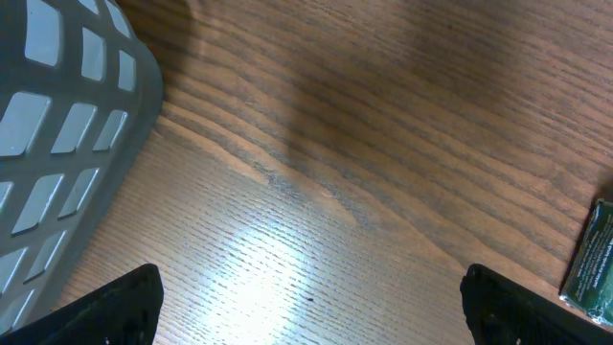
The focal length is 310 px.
how far ahead of the gripper tips is the dark green packet at (586, 293) along its axis
[A] 27 mm [B] 13 mm [C] 55 mm [D] 7 mm
[C]

How far from the tips of my gripper is the grey basket at (81, 77)?
[A] 116 mm [B] 24 mm [C] 53 mm [D] 11 mm
[A]

What left/right and up/down correction puts the dark green packet at (586, 293) dead ahead of the jaws?
[A] right: 155 mm, down: 64 mm [B] left: 155 mm, down: 64 mm [C] left: 155 mm, up: 64 mm [D] right: 155 mm, up: 64 mm
[A]

